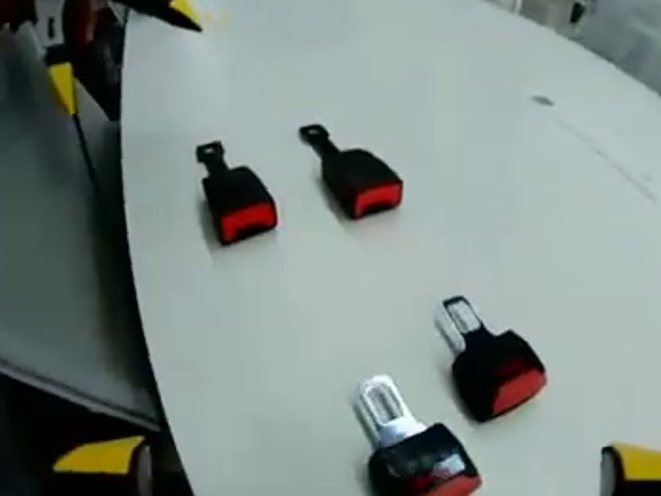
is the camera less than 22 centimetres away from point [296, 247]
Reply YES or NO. NO.
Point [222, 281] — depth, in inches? Around 11.6 inches.
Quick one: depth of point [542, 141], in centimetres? Point [542, 141] sits about 46.9 centimetres away.
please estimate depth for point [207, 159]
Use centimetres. That's 39.1 centimetres.
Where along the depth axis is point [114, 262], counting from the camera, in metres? The camera is 0.343 metres from point [114, 262].
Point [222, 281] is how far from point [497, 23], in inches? About 41.8 inches apart.
